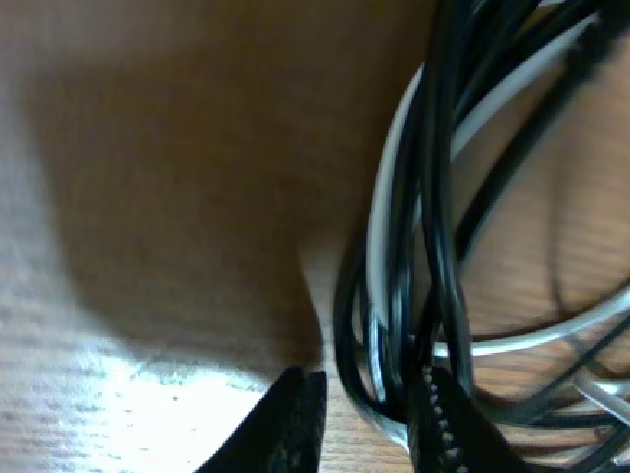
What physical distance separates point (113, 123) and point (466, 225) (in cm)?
6.7

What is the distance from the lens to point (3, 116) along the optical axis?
7.4cm

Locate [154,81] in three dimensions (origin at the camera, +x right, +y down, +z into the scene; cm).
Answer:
(-2.5, -2.4, 7.5)

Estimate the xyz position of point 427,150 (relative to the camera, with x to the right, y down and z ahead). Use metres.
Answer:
(0.020, -0.015, 0.083)

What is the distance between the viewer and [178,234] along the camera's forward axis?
8.5 cm

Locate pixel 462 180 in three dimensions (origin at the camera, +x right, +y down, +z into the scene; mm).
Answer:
(30, -11, 91)

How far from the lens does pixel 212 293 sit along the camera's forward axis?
91mm

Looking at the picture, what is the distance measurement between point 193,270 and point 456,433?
5.3 cm

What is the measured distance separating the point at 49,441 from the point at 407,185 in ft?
0.28

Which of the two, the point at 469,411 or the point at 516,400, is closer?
the point at 469,411

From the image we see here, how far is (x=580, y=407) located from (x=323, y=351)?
0.08 metres

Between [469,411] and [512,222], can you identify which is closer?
[469,411]

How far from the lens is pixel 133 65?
7.4 centimetres

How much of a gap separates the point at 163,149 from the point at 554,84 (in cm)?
7.4

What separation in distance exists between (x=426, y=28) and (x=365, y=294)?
0.05 meters

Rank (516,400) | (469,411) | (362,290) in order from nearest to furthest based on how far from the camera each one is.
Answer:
(469,411) → (362,290) → (516,400)

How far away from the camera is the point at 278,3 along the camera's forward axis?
0.243ft

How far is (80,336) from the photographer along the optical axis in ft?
0.29

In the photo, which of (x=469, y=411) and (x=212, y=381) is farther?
(x=212, y=381)

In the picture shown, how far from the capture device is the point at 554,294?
0.11 m

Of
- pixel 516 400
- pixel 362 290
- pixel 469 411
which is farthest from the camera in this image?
pixel 516 400

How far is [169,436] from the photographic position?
10.2 cm

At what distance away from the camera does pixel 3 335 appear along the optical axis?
0.09 metres
